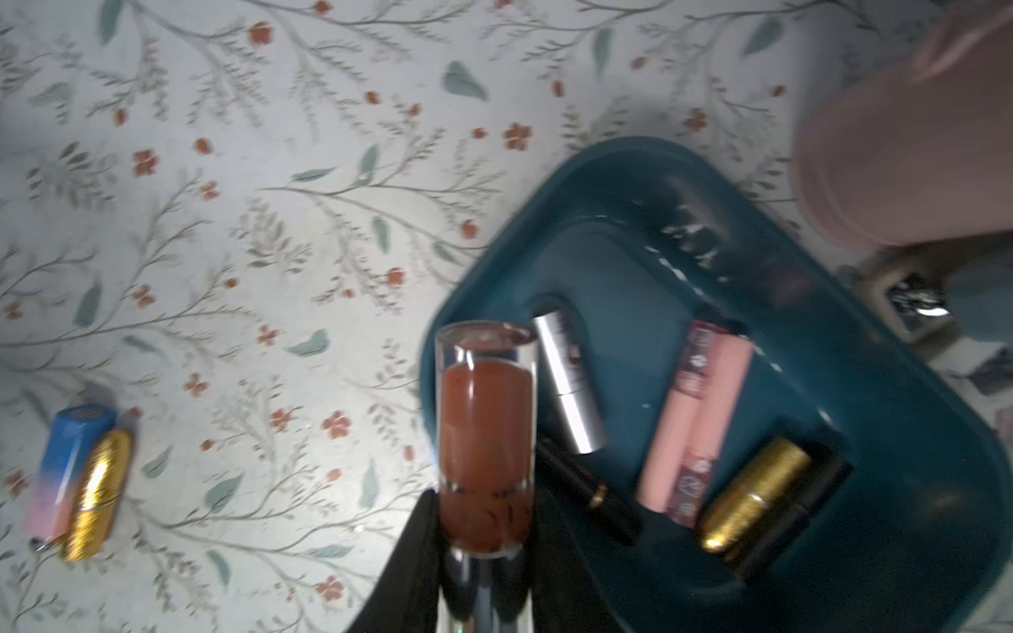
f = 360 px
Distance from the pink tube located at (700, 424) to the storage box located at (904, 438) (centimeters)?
Approx. 9.1cm
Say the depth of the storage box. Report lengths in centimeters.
Approx. 17.7cm
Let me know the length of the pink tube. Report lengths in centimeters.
Approx. 10.2cm
